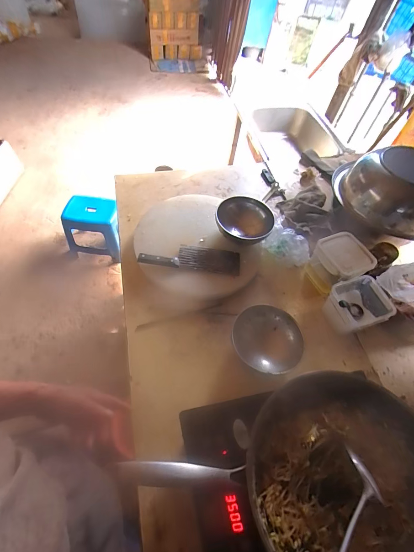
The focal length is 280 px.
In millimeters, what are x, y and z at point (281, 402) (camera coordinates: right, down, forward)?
(133, 230, 501)

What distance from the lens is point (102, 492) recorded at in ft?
1.401

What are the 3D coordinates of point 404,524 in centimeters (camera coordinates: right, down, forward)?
(31.9, 40.4, 45.3)

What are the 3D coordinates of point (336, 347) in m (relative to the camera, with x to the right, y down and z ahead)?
(0.346, 0.193, 0.759)

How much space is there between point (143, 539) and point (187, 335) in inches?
15.99

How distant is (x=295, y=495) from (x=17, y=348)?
1.552 metres

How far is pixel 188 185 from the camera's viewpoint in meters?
1.054

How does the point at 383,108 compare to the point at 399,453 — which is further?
the point at 383,108

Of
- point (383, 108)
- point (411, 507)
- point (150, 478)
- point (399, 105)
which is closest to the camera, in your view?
point (150, 478)

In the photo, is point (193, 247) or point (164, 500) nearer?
point (164, 500)

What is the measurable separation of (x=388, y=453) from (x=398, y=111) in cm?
140.5

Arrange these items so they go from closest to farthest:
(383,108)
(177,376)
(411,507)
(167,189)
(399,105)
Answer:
1. (411,507)
2. (177,376)
3. (167,189)
4. (399,105)
5. (383,108)

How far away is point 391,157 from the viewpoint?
2.843 ft

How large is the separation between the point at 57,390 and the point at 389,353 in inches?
31.29

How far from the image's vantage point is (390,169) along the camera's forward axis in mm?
854

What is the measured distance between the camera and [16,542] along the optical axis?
22.4 centimetres

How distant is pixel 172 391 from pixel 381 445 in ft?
1.356

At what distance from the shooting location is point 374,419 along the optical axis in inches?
20.67

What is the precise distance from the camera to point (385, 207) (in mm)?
854

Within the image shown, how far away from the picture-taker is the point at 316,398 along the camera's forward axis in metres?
0.526

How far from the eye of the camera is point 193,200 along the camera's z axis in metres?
0.956

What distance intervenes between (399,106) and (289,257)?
3.364ft
